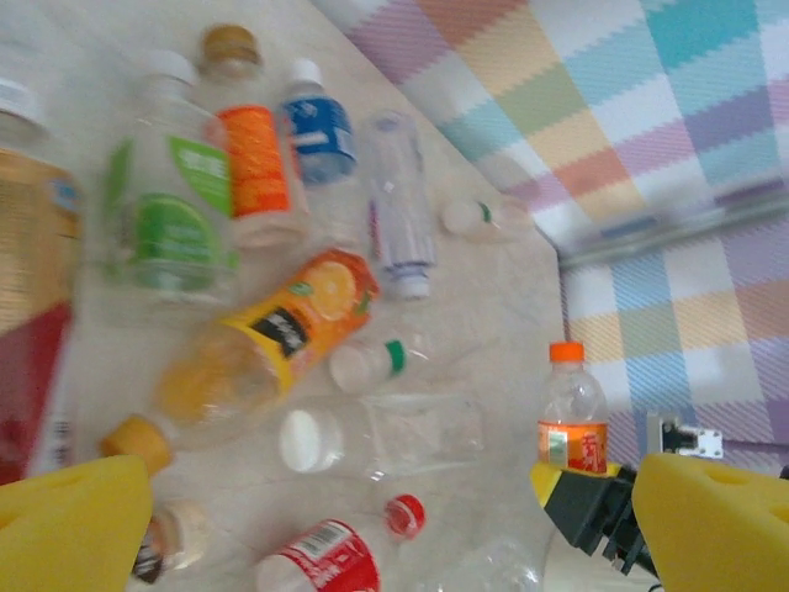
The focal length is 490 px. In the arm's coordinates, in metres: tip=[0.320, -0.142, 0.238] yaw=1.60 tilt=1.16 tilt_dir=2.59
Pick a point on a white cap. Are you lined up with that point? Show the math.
White cap: pixel (311, 437)
Spot straight below the gripper: (9, 502)
Gap right in the image: about 0.126 m
Gap up in the image: about 0.036 m
Image right, in the arm's axes = (cos(yaw), sin(yaw)) = (cos(1.60), sin(1.60)) = (-0.029, 1.000)
Image up, in the arm's axes = (-sin(yaw), cos(yaw)) = (-1.000, -0.029)
Move = gap right * image right + gap up * image up = 0.126 * (-0.029, 1.000) + 0.036 * (-1.000, -0.029) = (-0.040, 0.125) m
New position = tip + move = (0.320, -0.142) + (-0.040, 0.125) = (0.280, -0.017) m
Distance to move = sqrt((-0.040)^2 + 0.125^2) = 0.131 m
Lined up (within 0.02 m)? 0.131 >= 0.02, so no
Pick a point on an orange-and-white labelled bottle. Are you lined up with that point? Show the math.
Orange-and-white labelled bottle: pixel (573, 424)
Spot straight below the gripper: (9, 502)
Gap right in the image: about 0.353 m
Gap up in the image: about 0.062 m
Image right, in the arm's axes = (cos(yaw), sin(yaw)) = (cos(1.60), sin(1.60)) = (-0.029, 1.000)
Image up, in the arm's axes = (-sin(yaw), cos(yaw)) = (-1.000, -0.029)
Move = gap right * image right + gap up * image up = 0.353 * (-0.029, 1.000) + 0.062 * (-1.000, -0.029) = (-0.072, 0.351) m
New position = tip + move = (0.320, -0.142) + (-0.072, 0.351) = (0.248, 0.209) m
Distance to move = sqrt((-0.072)^2 + 0.351^2) = 0.358 m
Lined up (within 0.02 m)? 0.358 >= 0.02, so no
